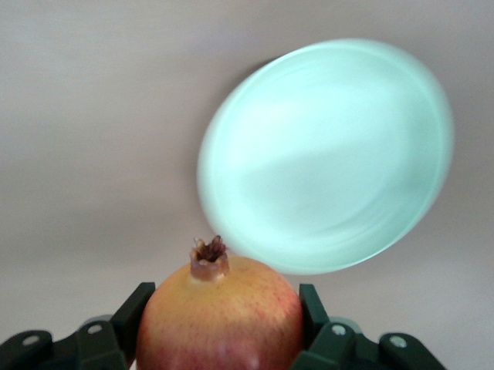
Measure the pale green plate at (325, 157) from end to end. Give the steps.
True size ≈ 25.2 cm
Opposite edges: (207, 216), (445, 97)
Size in the image = √((445 - 207)² + (216 - 97)²) = 266 px
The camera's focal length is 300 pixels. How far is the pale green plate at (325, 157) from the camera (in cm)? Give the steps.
Depth = focal length × true size / size in the image = 300 × 25.2 / 266 = 28.4 cm
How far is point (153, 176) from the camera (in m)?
0.29
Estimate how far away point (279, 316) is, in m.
0.12
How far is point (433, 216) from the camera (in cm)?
33.0
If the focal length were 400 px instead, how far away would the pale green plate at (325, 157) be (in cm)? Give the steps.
Depth = focal length × true size / size in the image = 400 × 25.2 / 266 = 37.9 cm
